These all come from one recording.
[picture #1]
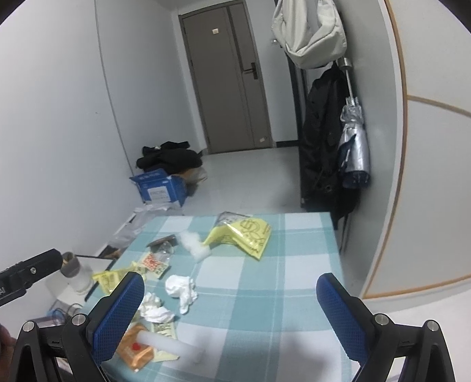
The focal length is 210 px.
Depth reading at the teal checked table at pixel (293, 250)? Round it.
14 inches
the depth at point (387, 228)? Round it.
15 inches
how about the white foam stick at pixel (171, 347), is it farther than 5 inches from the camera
yes
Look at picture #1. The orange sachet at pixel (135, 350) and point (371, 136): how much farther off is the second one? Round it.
8 inches
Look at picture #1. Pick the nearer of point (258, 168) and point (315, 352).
point (315, 352)
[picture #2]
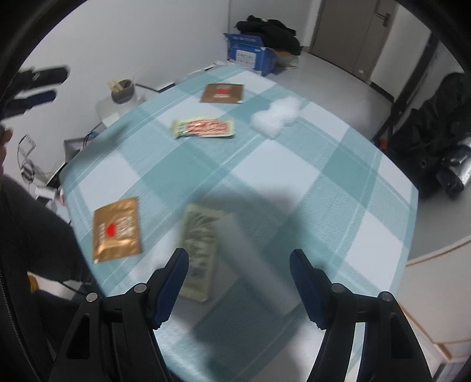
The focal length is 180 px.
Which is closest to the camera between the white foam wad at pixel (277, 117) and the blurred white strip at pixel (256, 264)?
the blurred white strip
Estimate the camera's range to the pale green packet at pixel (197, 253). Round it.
6 inches
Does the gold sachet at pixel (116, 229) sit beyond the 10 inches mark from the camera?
no
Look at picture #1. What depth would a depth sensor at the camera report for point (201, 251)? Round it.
14 inches
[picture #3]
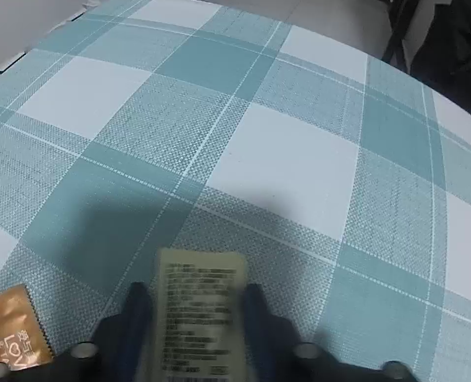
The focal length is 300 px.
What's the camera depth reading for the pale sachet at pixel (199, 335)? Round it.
4 inches
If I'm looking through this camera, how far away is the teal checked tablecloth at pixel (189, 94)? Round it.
7 inches
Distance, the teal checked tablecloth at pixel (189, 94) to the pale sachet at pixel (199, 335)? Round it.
6 inches
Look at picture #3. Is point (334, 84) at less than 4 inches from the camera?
no
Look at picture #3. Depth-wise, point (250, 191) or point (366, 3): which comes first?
point (250, 191)
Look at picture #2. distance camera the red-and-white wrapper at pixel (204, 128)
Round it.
8 inches
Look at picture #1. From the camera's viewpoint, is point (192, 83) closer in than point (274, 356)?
no
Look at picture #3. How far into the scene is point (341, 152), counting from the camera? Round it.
7 inches
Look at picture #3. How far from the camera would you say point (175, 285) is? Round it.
5 inches
